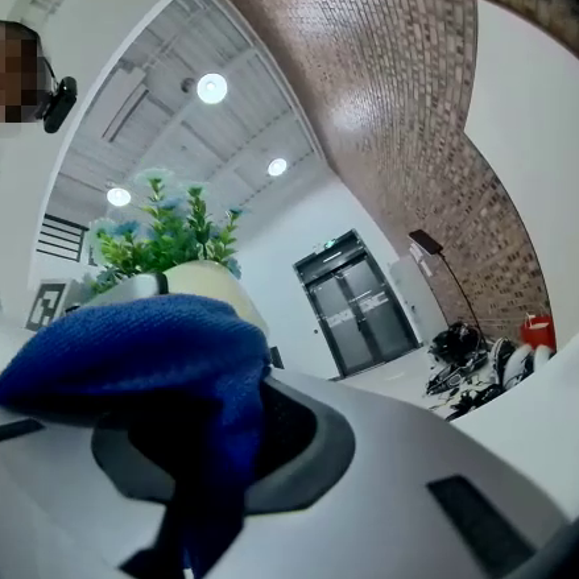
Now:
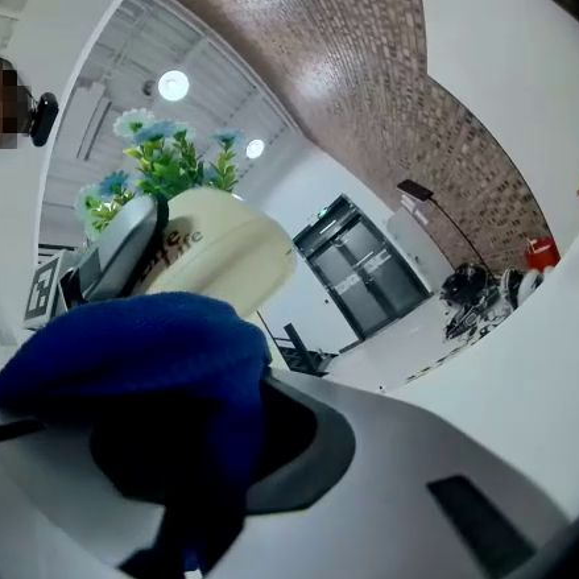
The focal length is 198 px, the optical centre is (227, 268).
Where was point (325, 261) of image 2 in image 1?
[322, 291]
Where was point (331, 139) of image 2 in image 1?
[354, 173]
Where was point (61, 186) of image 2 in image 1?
[81, 161]
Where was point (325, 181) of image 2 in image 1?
[338, 213]
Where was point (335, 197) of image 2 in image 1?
[345, 230]
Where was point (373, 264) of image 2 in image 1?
[369, 304]
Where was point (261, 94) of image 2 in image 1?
[295, 115]
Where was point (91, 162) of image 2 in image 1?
[115, 146]
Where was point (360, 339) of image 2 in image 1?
[341, 376]
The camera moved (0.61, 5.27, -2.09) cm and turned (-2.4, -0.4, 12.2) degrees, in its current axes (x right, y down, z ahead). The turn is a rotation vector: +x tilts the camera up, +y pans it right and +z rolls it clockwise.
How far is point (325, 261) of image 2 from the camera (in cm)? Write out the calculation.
In image 1: (322, 291)
Lens distortion: small
Without the rotation = (322, 291) rotated by (2.4, 0.4, -12.2) degrees = (325, 262)
Disparity in y = 262 − 261 = 1 px, too small to triangulate
Estimated depth ≈ 492.2 cm
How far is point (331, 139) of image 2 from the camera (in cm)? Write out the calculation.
In image 1: (354, 173)
Lens distortion: too large to triangulate
Estimated depth ≈ 354.0 cm
